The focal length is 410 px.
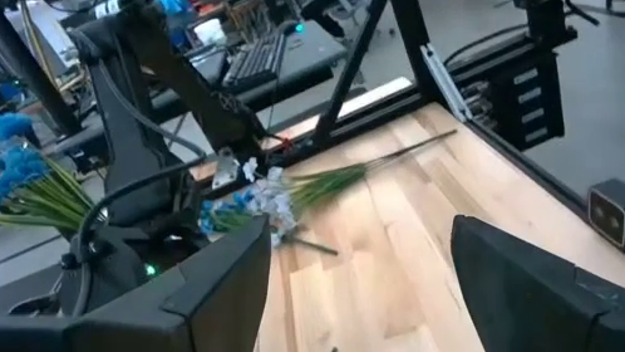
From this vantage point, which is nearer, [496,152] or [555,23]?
[496,152]

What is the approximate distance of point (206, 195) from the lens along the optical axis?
768 millimetres

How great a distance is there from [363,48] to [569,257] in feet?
1.466

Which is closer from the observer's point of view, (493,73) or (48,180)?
(48,180)

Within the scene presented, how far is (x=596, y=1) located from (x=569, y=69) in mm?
952

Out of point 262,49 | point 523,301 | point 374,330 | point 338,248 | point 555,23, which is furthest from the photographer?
point 262,49

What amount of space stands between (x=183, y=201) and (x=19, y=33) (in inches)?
36.84

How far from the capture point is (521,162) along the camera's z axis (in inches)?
19.80

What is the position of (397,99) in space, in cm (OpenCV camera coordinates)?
(16.3, -14.6, 76.9)

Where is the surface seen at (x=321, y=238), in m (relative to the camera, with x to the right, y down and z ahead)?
(0.013, 0.083, 0.549)

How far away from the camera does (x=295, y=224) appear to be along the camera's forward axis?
58.1 cm

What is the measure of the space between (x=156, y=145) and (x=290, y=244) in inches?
9.69

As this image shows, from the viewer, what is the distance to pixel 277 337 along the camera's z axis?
1.454 ft

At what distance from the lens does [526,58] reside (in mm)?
712

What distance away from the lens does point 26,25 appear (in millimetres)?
1010

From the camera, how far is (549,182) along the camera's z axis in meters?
0.455

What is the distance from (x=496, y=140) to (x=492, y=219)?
0.163 metres

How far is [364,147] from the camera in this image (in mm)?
698

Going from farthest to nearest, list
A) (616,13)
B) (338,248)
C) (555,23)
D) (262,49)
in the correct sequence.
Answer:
(616,13)
(262,49)
(555,23)
(338,248)

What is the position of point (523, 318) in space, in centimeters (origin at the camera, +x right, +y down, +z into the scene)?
(3.9, 2.6, 7.4)

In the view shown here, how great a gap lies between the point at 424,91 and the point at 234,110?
341mm

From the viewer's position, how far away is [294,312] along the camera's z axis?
0.463m

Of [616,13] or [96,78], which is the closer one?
[96,78]
